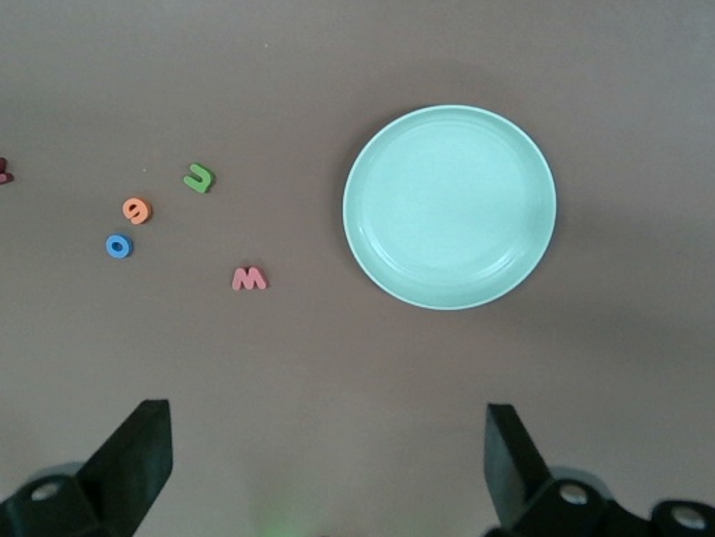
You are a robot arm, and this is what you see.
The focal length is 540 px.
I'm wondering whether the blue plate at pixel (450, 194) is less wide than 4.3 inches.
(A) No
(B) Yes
A
